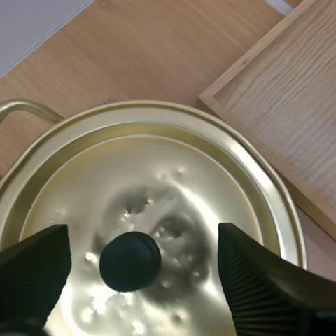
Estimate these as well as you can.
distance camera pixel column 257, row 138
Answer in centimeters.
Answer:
21.1
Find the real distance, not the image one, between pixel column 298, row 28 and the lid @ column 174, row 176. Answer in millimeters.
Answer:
188
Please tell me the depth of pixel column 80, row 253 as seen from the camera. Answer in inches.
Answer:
5.6
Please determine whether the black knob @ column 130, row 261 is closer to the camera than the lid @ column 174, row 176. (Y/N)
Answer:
Y
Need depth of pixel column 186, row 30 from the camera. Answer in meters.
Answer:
0.249
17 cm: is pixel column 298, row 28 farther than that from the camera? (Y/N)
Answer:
Y
